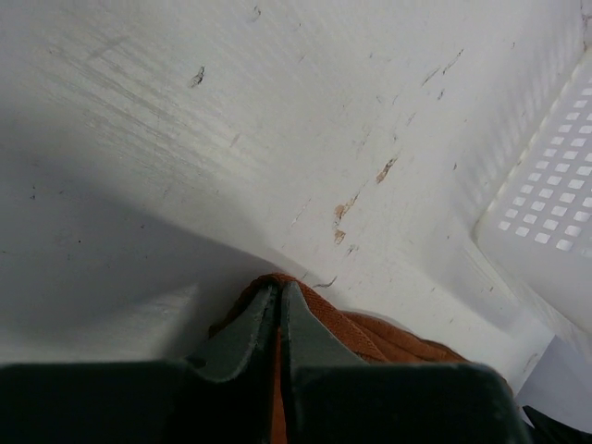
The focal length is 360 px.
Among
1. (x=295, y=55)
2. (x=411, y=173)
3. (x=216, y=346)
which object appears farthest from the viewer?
(x=411, y=173)

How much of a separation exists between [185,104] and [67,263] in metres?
0.061

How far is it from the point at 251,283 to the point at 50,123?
0.311 feet

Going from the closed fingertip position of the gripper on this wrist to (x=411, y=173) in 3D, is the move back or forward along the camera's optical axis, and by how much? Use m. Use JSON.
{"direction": "forward", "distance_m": 0.053}

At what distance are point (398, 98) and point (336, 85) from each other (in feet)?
0.134

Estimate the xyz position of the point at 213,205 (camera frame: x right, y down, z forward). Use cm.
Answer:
(-3.3, -0.7, 13.2)

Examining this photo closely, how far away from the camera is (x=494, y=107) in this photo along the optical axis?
0.752 ft

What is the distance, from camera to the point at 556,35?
0.241 meters

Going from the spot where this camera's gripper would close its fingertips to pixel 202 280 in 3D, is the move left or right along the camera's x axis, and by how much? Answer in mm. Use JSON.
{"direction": "left", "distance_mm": 31}

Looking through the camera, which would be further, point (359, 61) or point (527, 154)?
point (527, 154)

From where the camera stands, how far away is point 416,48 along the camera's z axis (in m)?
0.165

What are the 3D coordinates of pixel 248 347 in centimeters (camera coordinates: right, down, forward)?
(-1.2, 2.7, 8.1)

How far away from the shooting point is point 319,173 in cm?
15.9

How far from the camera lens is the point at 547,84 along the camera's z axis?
261 millimetres

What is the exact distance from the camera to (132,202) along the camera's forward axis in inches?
4.48

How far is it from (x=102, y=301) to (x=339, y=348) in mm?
86

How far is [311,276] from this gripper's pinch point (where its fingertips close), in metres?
0.037

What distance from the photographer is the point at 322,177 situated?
16.0cm

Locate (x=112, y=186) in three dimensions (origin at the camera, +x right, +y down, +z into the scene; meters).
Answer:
(-0.057, -0.012, 0.108)

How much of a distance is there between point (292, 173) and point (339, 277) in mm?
74

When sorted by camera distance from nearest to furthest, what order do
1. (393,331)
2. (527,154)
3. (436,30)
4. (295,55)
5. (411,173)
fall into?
1. (295,55)
2. (436,30)
3. (411,173)
4. (393,331)
5. (527,154)

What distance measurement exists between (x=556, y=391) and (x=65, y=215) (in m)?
0.960

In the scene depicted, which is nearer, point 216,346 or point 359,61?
point 216,346

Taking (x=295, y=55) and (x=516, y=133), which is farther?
(x=516, y=133)

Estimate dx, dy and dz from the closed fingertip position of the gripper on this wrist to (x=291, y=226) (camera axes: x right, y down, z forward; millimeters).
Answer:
(4, -24, 13)

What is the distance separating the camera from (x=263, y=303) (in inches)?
4.42

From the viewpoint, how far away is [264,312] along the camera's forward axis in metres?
0.106
